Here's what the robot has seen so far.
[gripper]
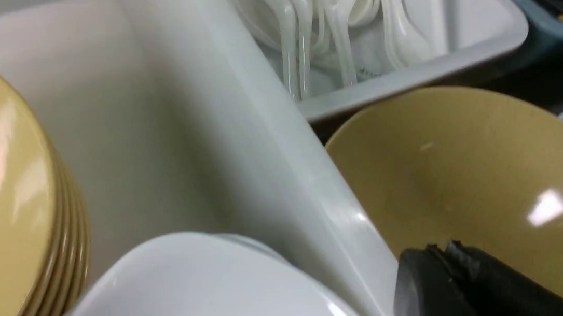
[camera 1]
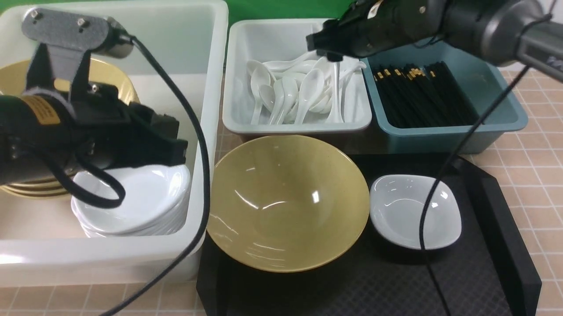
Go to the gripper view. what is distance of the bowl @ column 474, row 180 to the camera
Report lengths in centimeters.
36.0
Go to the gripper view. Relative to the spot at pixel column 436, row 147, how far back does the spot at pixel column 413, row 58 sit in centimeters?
7.7
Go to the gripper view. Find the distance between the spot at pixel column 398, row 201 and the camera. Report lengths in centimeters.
36.0
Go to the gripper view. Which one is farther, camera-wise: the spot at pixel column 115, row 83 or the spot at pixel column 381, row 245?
spot at pixel column 115, row 83
